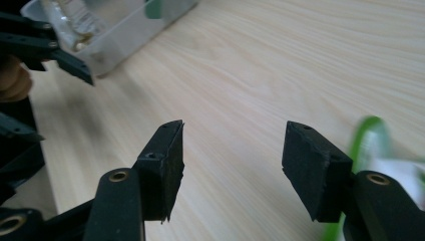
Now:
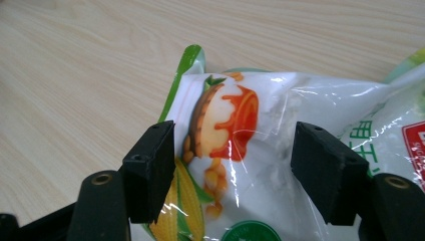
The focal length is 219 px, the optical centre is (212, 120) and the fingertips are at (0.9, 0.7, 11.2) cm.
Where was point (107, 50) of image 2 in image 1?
[249, 96]
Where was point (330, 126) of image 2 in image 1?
out of view
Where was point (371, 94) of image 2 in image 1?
out of view
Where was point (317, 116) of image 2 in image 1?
out of view
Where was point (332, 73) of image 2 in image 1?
out of view
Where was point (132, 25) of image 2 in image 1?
[273, 73]
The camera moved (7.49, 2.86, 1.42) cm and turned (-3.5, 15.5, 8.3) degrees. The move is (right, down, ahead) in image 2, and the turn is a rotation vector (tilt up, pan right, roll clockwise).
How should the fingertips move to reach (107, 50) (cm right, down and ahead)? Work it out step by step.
Same point in image 1: (249, 96)
Lens distortion: small
Without the rotation = (249, 96) rotated by (3.5, -15.5, -8.3) degrees = (185, 82)
Shift in x = 185 - 107 = 78 px
Pixels from centre = 185 - 212 = -27 px
Depth = (focal length · move right - pixels from centre · move ahead) / shift = (219 · 7.49 - (-27) · 1.42) / 78 = (1640.31 - (-38.34)) / 78 = 1678.65 / 78 = 21.5 cm
Right of the camera = (x - centre x) · depth / focal length = (107 - 212) · 21.5 / 219 = -10.3 cm
Down from the camera = (y - centre y) · depth / focal length = (50 - 120) · 21.5 / 219 = -6.9 cm
From the fingertips = (right, down, depth) - fingertips = (-10.3, -6.9, 21.5) - (0.9, 0.7, 11.2) = (-11.2, -7.6, 10.3) cm
Would the fingertips close on that exact spot? no
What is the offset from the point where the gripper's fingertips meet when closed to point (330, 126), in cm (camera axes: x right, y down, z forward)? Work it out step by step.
Same point in image 1: out of view, so can't triangulate
Depth ≈ 11.4 cm
Right of the camera = (x - centre x) · depth / focal length = (330 - 212) · 11.4 / 219 = 6.1 cm
Down from the camera = (y - centre y) · depth / focal length = (126 - 120) · 11.4 / 219 = 0.3 cm
From the fingertips = (right, down, depth) - fingertips = (6.1, 0.3, 11.4) - (0.9, 0.7, 11.2) = (5.2, -0.4, 0.2) cm
Would the fingertips close on that exact spot? no
